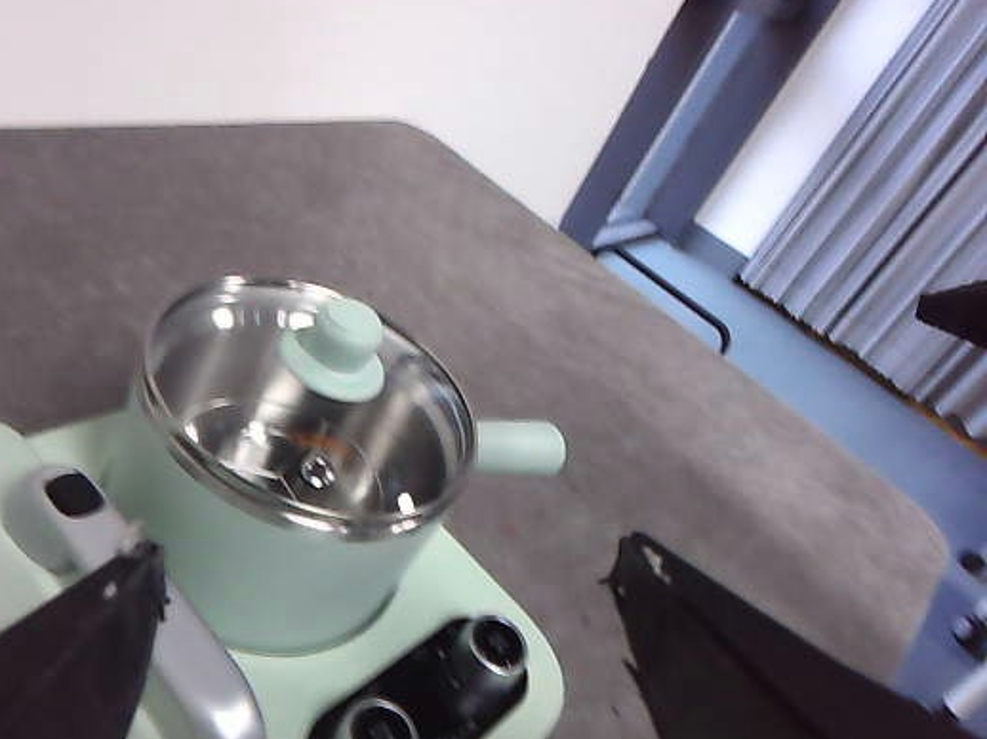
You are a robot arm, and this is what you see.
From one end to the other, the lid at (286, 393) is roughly 0.15 m.
